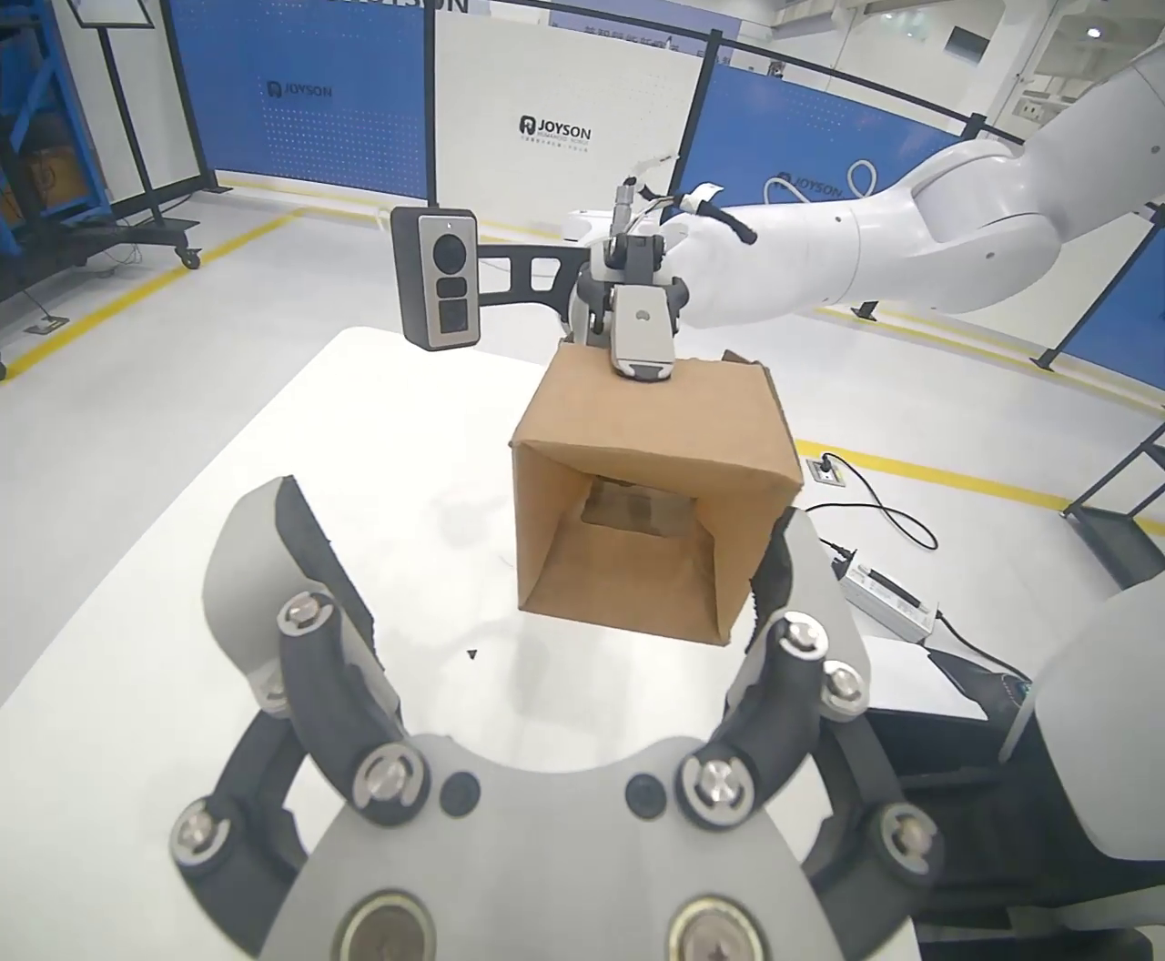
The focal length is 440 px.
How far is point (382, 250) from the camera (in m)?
2.370
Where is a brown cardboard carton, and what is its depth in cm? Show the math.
Pixel: (629, 561)
Edge pixels: (629, 629), (670, 378)
Span in pixels = sqrt((670 - 629)**2 + (629 - 378)**2) = 254 px
Real span ~ 9.5 cm
Distance from the camera = focal length * real span / span in pixels = 440 * 9.5 / 254 = 16.5 cm
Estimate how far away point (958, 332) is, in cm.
280.3
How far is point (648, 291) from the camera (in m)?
0.168
